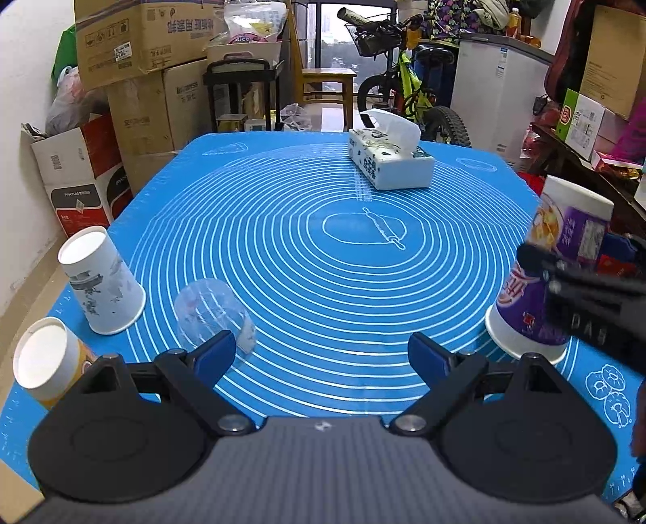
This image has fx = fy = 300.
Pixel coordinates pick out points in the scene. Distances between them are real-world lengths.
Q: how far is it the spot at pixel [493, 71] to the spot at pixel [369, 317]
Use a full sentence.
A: A string stretched from the spot at pixel [493, 71] to the spot at pixel [369, 317] would measure 1.451 metres.
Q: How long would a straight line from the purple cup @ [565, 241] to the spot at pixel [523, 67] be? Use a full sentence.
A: A straight line from the purple cup @ [565, 241] to the spot at pixel [523, 67] would be 1.358 metres long.
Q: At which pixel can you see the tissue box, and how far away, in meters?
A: [387, 161], 0.373 metres
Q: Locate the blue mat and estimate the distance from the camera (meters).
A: [323, 250], 0.308 metres
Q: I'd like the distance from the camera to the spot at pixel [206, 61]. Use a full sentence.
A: From the viewpoint of this photo, the spot at pixel [206, 61] is 0.717 metres away.
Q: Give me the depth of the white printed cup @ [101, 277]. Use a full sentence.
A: Looking through the camera, the white printed cup @ [101, 277] is about 0.190 metres away.
